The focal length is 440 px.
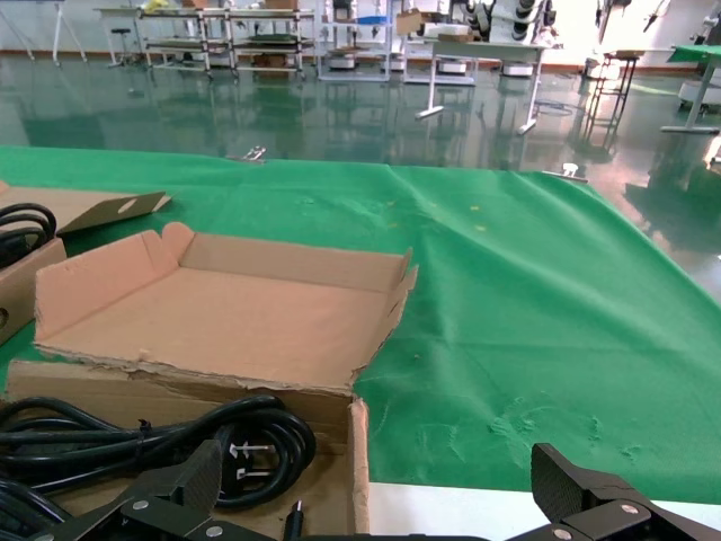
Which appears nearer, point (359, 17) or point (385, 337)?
point (385, 337)

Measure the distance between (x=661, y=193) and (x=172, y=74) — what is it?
16.036 feet

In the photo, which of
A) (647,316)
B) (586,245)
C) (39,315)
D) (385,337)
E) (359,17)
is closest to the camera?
(385,337)

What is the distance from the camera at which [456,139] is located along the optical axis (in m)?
3.083

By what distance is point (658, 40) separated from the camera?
13.423ft

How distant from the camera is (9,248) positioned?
37.1 centimetres

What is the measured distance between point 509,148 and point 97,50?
4959 mm

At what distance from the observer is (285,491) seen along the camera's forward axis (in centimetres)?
24.6

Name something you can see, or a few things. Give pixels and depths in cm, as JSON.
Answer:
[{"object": "plug", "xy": [242, 457], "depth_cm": 24.8}]

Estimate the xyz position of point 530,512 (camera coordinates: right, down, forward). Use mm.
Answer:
(90, 130, 236)

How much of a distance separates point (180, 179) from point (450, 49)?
8.993ft

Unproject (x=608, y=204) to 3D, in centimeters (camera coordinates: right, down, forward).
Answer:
(32.9, -9.1, 58.5)

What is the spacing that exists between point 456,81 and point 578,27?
1.121m

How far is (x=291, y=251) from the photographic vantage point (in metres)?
0.448

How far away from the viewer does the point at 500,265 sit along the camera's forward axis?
0.461m

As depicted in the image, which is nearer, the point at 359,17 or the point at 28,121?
the point at 28,121

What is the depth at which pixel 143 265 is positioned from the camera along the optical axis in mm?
411

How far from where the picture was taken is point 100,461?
24.2 centimetres
